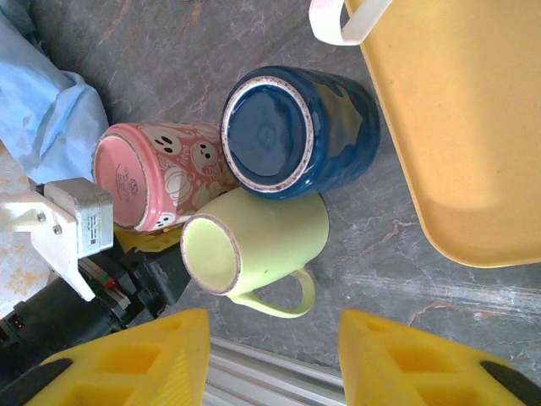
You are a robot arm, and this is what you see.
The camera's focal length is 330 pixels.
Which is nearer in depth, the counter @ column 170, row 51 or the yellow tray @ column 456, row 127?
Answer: yellow tray
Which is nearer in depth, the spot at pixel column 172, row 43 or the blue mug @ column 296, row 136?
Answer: blue mug @ column 296, row 136
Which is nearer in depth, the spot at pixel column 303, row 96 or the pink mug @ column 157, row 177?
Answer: spot at pixel column 303, row 96
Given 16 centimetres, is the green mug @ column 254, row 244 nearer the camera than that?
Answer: nope
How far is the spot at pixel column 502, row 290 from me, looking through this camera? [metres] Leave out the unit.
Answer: 0.217
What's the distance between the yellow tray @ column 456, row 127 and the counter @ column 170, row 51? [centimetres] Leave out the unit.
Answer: 29.6
